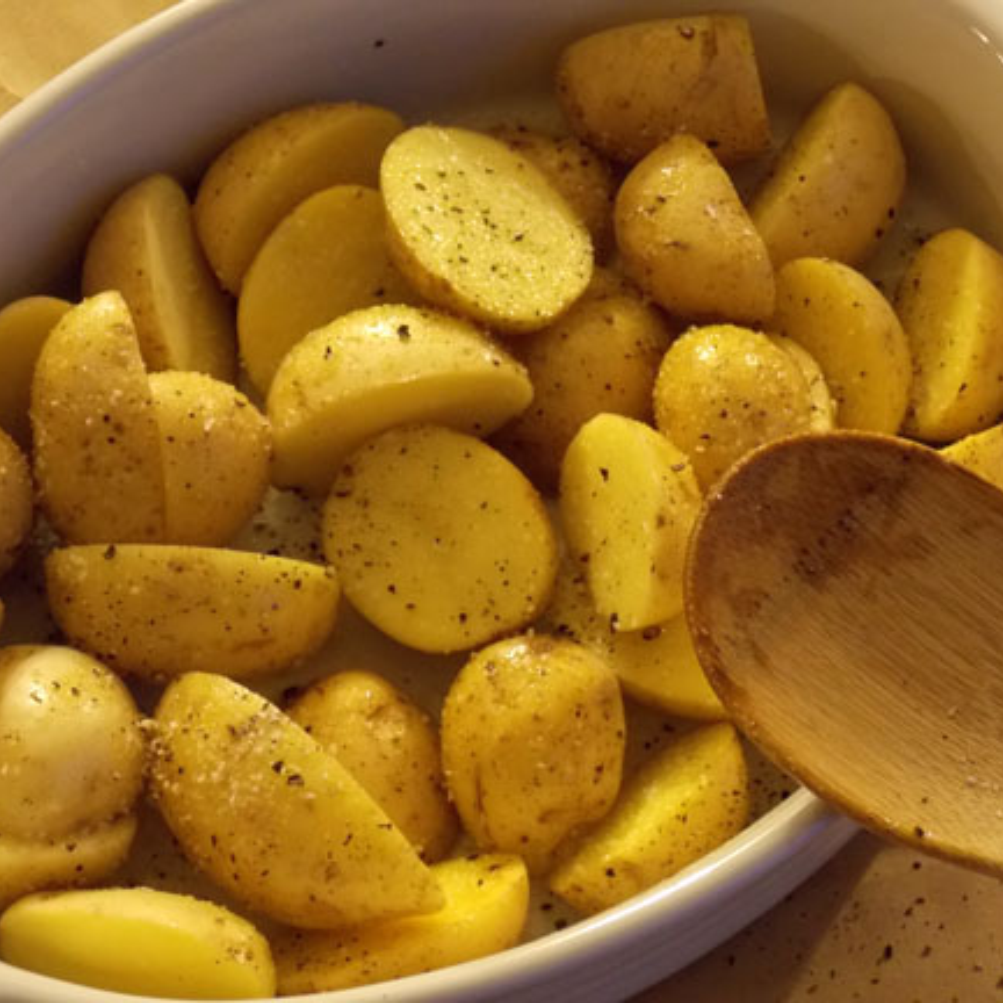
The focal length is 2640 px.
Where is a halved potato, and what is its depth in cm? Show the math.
Location: (384, 386)
Edge pixels: (270, 419), (509, 354)
Size in the image = sqrt((509 - 270)**2 + (419 - 354)**2) = 248 px
Physical size ~ 4.7 cm
Depth = focal length * physical size / size in the image = 2640 * 4.7 / 248 = 50.0 cm
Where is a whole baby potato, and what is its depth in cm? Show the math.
Location: (532, 744)
Edge pixels: (528, 869), (544, 637)
Size in the image = sqrt((544 - 528)**2 + (869 - 637)**2) = 233 px
Physical size ~ 4.2 cm
Depth = focal length * physical size / size in the image = 2640 * 4.2 / 233 = 47.6 cm
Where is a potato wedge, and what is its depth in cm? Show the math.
Location: (277, 813)
Edge pixels: (156, 709), (398, 915)
Size in the image = sqrt((398 - 156)**2 + (915 - 709)**2) = 318 px
Physical size ~ 5.5 cm
Depth = focal length * physical size / size in the image = 2640 * 5.5 / 318 = 45.7 cm
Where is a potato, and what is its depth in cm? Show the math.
Location: (189, 607)
Edge pixels: (49, 597), (335, 618)
Size in the image = sqrt((335 - 49)**2 + (618 - 597)**2) = 287 px
Physical size ~ 5.3 cm
Depth = focal length * physical size / size in the image = 2640 * 5.3 / 287 = 48.8 cm
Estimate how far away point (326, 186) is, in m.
0.539
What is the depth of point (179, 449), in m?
0.492
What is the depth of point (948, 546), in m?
0.467
